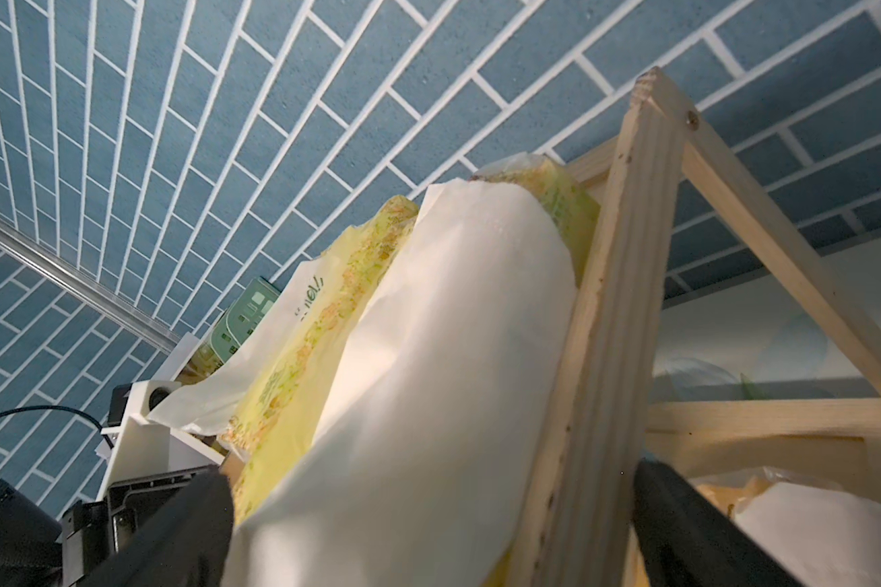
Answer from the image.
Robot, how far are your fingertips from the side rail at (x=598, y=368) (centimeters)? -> I estimate 4.5 cm.
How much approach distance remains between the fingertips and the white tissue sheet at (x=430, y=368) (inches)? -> Roughly 0.6 in.
